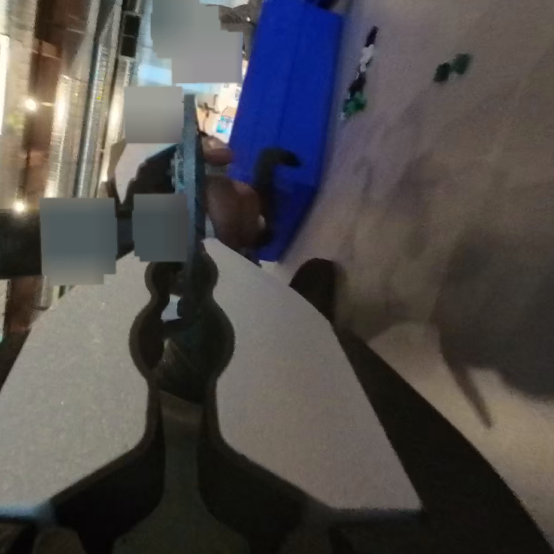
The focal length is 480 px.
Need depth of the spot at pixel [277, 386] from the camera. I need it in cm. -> 8.3 centimetres, roughly.
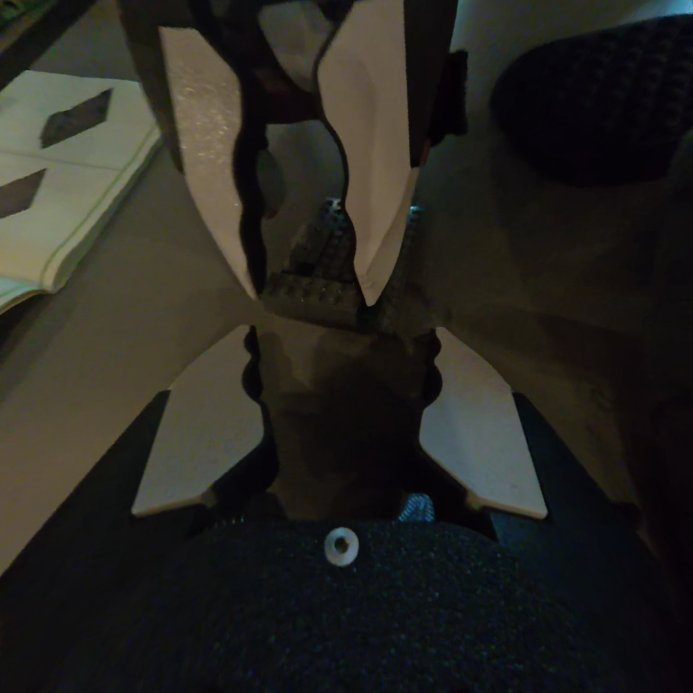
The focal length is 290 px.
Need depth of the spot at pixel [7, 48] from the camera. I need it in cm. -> 29.1 centimetres, roughly.
